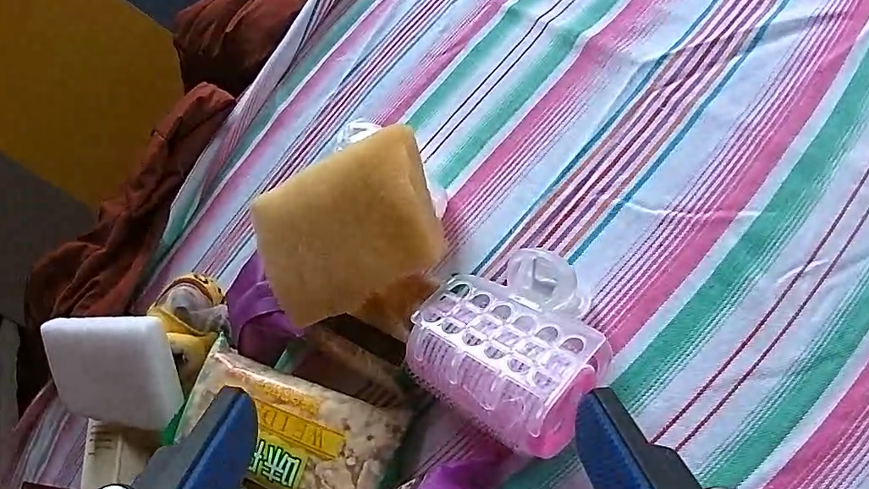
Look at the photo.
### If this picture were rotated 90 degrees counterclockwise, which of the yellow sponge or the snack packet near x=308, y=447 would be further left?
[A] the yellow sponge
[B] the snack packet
A

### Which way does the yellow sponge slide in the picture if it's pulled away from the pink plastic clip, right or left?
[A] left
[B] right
A

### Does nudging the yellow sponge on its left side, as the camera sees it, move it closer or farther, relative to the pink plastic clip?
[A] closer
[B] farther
A

